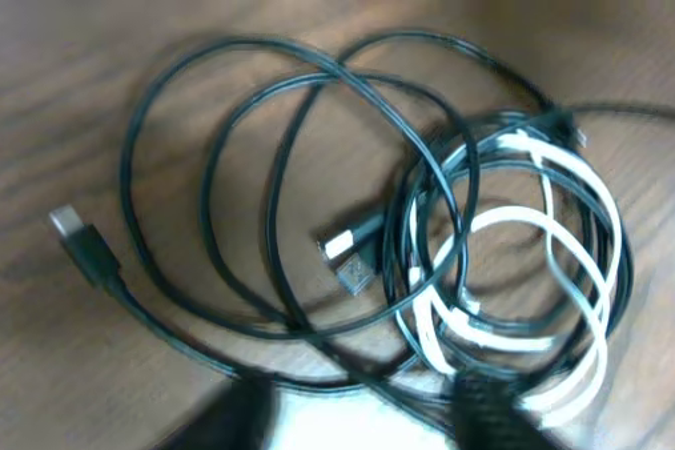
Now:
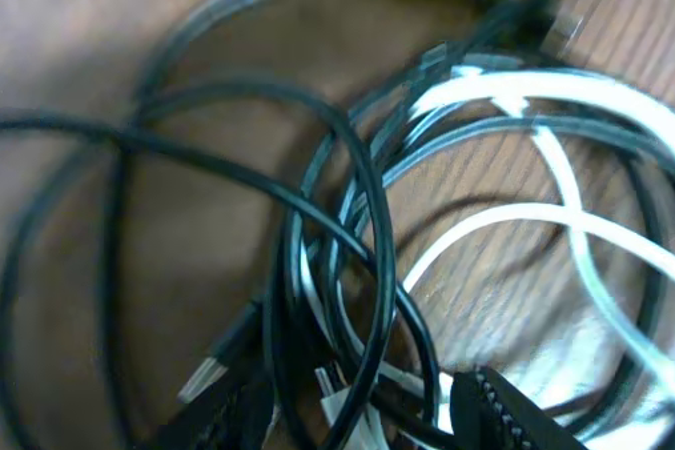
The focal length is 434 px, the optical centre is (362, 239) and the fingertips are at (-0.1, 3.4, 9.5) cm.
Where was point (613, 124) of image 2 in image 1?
[584, 189]
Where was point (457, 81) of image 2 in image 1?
[516, 136]
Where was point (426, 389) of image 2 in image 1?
[456, 285]
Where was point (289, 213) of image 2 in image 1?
[417, 170]
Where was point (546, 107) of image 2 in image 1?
[553, 166]
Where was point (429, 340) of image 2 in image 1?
[465, 266]
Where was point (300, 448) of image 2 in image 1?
[386, 296]
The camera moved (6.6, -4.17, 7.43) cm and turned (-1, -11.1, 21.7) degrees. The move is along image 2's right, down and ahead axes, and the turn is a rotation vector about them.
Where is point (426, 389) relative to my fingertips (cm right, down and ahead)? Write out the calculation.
Same point in image 1: (456, 285)
Lens distortion: small
Without the rotation = (456, 285) rotated by (1, 11.1, -21.7) degrees = (557, 223)
Parallax in y = 223 - 389 = -166 px
Pixels from centre = 223 - 239 = -16 px
Depth = (focal length * move down - pixels from centre * move ahead) / parallax = (434 * (-4.17) - (-16) * 7.43) / (-166) = (-1809.78 - (-118.88)) / (-166) = -1690.9 / (-166) = 10.2 cm
Right of the camera = (x - centre x) * depth / focal length = (426 - 362) * 10.2 / 434 = 1.5 cm
Down from the camera = (y - centre y) * depth / focal length = (389 - 239) * 10.2 / 434 = 3.5 cm
From the fingertips = (right, down, depth) - fingertips = (1.5, 3.5, 10.2) - (-0.1, 3.4, 9.5) = (1.6, 0.1, 0.7) cm
If I closed now, would that point be between the fingertips? maybe
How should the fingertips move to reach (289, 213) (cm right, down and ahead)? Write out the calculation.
Same point in image 1: (417, 170)
Lens distortion: small
Without the rotation = (417, 170) rotated by (1, 11.1, -21.7) degrees = (471, 127)
Parallax in x = 471 - 289 = 182 px
Pixels from centre = 471 - 362 = 109 px
Depth = (focal length * move right - pixels from centre * move ahead) / parallax = (434 * 6.6 - 109 * 7.43) / 182 = (2864.4 - 809.87) / 182 = 2054.53 / 182 = 11.3 cm
Right of the camera = (x - centre x) * depth / focal length = (289 - 362) * 11.3 / 434 = -1.9 cm
Down from the camera = (y - centre y) * depth / focal length = (213 - 239) * 11.3 / 434 = -0.7 cm
From the fingertips = (right, down, depth) - fingertips = (-1.9, -0.7, 11.3) - (-0.1, 3.4, 9.5) = (-1.8, -4.1, 1.8) cm
If I closed now, would that point be between the fingertips? no
